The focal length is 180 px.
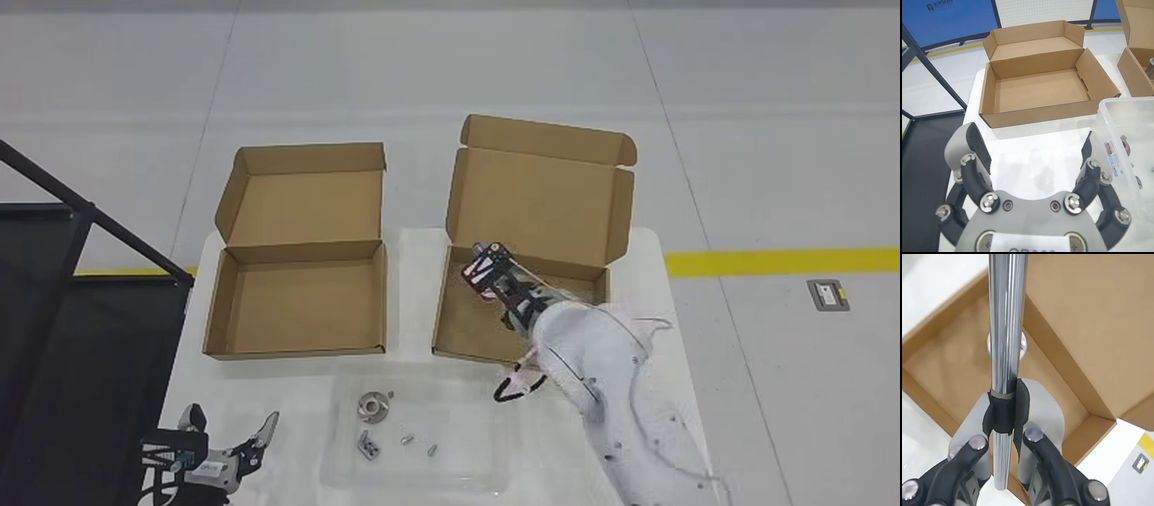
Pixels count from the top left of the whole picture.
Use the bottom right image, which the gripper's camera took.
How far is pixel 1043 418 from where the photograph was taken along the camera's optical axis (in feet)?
0.316

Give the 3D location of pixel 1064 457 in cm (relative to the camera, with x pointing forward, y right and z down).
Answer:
(33.3, 6.4, 14.2)

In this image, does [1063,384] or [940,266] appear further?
[1063,384]

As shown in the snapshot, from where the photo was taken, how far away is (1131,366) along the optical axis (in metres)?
0.307

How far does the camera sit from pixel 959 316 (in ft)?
0.932

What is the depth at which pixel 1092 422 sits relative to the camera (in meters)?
0.359

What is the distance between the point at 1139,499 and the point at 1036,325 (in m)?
1.448

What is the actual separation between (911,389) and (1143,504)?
1.574m

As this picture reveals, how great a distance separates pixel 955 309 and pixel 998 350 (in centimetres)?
20.1

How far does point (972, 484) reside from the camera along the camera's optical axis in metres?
0.079

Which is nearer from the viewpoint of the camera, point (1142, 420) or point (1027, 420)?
point (1027, 420)

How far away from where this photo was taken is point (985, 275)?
0.785ft

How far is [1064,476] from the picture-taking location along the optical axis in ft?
0.231

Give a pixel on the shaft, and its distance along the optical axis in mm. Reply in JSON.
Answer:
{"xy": [1006, 298], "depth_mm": 84}

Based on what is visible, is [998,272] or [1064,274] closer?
[998,272]

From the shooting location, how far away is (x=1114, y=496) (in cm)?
114.1

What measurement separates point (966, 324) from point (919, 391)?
0.415 ft

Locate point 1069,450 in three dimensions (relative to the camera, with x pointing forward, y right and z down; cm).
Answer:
(34.0, 7.4, 13.2)
